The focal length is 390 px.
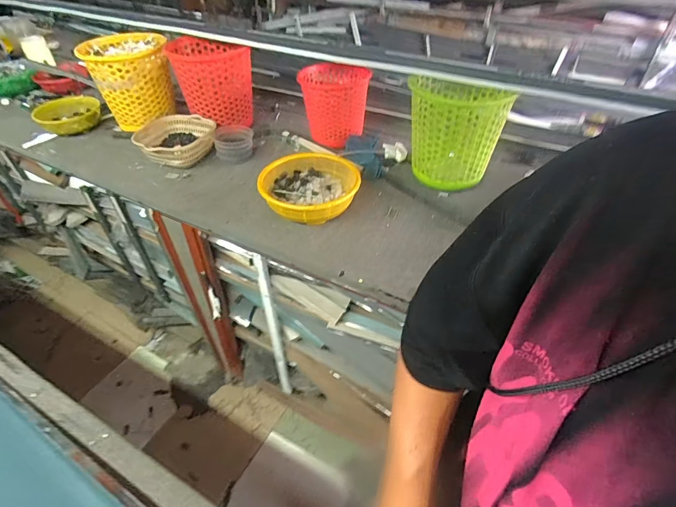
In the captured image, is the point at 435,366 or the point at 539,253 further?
the point at 435,366

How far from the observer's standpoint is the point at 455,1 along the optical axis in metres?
2.10

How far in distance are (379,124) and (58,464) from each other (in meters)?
1.15

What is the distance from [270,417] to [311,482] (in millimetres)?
290

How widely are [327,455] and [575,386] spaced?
4.754ft

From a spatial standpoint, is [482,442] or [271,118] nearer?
[482,442]

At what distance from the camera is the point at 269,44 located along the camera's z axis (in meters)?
1.06

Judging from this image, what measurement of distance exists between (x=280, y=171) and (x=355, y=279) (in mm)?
369

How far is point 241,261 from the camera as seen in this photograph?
1.06m

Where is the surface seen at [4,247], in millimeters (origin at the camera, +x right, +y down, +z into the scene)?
(-1915, -33, 2216)

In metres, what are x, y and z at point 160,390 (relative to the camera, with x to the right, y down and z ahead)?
(-0.801, 0.618, 1.738)

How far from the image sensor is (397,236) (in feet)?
2.85

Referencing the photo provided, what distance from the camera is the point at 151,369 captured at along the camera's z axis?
1813 millimetres

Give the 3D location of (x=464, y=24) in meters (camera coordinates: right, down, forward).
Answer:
(0.725, -1.310, 2.210)

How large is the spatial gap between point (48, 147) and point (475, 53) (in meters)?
2.39

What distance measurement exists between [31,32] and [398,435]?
90.49 inches

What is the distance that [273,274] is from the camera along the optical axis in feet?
3.37

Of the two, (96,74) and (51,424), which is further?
(96,74)

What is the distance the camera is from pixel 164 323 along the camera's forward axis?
5.819 ft

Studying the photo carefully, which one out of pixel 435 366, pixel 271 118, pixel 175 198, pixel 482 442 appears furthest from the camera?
pixel 271 118

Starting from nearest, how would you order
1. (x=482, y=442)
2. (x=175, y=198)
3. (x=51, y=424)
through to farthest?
(x=482, y=442), (x=51, y=424), (x=175, y=198)

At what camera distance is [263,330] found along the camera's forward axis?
126.4 cm

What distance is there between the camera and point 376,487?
3.363 ft
